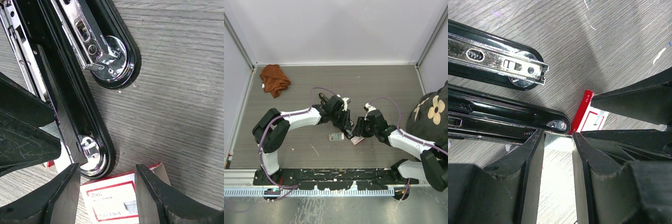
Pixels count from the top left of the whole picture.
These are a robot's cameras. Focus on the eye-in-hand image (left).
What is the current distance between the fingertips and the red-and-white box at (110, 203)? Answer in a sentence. The separation between the fingertips and the red-and-white box at (110, 203) measures 3.5 centimeters.
